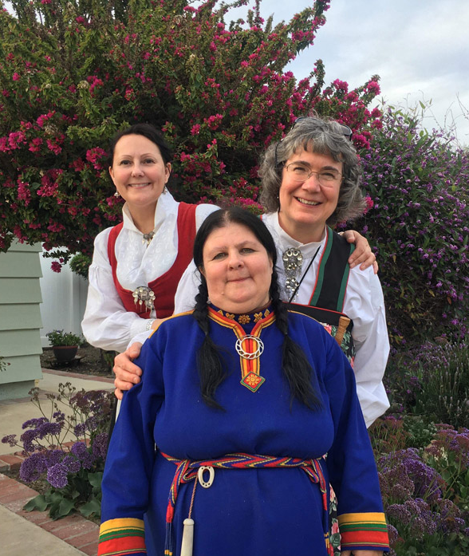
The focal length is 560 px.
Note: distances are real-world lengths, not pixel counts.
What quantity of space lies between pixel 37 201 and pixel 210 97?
1475mm

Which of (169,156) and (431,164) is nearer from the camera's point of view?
(169,156)

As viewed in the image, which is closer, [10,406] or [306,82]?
[306,82]

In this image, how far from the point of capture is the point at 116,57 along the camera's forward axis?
12.2ft

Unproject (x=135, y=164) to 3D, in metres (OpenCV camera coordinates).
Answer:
(-0.38, -0.44, 2.19)

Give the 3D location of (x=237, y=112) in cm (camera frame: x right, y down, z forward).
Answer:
(2, -119, 403)

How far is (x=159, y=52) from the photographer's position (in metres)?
3.81

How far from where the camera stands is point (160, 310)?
220cm

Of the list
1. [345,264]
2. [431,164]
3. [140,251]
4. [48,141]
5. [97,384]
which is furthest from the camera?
[97,384]

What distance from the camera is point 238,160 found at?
4.24 metres

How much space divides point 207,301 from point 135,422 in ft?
1.30

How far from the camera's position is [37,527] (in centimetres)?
310

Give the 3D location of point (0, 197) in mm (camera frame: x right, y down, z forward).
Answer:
(-1768, -608, 4233)

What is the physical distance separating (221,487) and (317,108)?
372cm

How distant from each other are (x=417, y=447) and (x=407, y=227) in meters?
1.92

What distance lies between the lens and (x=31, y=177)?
3957 millimetres

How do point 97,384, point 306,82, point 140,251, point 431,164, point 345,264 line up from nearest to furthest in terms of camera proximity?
1. point 345,264
2. point 140,251
3. point 306,82
4. point 431,164
5. point 97,384

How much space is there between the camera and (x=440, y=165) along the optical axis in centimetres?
580

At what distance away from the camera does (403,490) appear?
2.50m

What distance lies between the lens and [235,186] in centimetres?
400

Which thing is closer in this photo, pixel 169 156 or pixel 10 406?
pixel 169 156

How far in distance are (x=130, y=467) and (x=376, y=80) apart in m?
4.85

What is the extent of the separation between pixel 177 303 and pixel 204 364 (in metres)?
0.50
